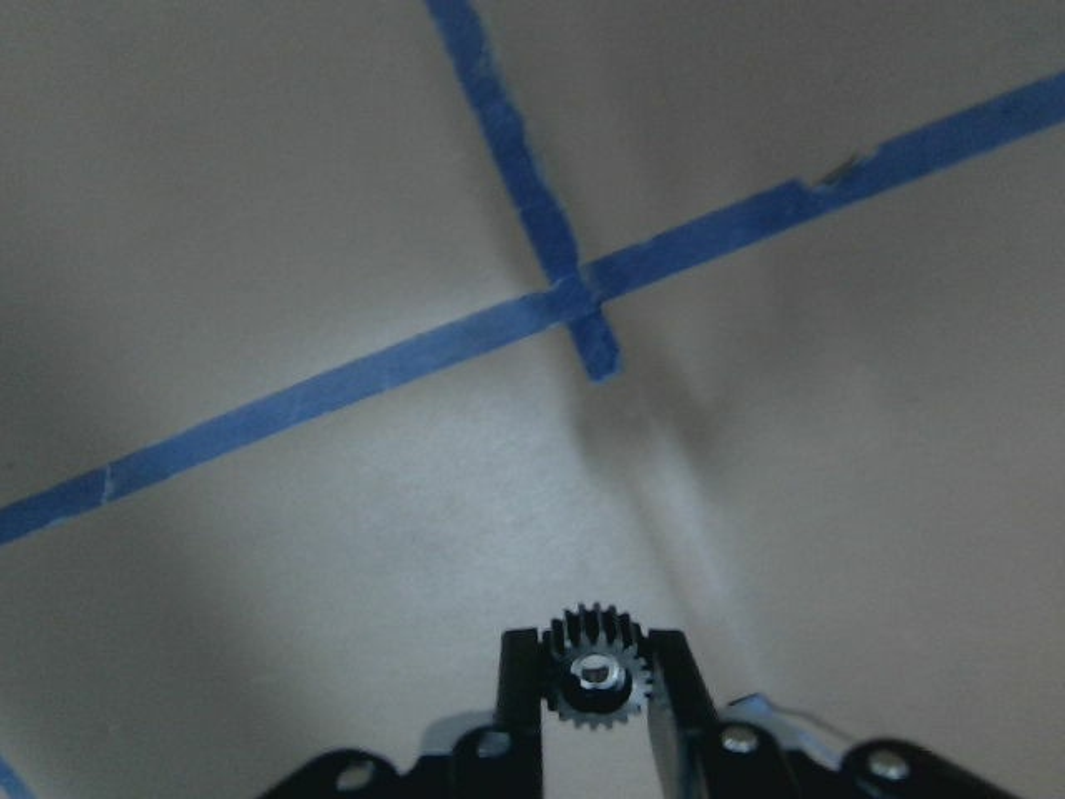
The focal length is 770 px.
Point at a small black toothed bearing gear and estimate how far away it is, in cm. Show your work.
Position in the image: (596, 648)
Endpoints: (593, 606), (600, 725)
Span in the image = √((600 − 593)² + (725 − 606)²) = 119 px
Physical span ≈ 2.3 cm
Distance = focal length × physical span / span in the image = 770 × 2.3 / 119 = 14.9 cm
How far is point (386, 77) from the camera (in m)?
0.169
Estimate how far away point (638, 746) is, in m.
0.226
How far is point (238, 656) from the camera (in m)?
0.230
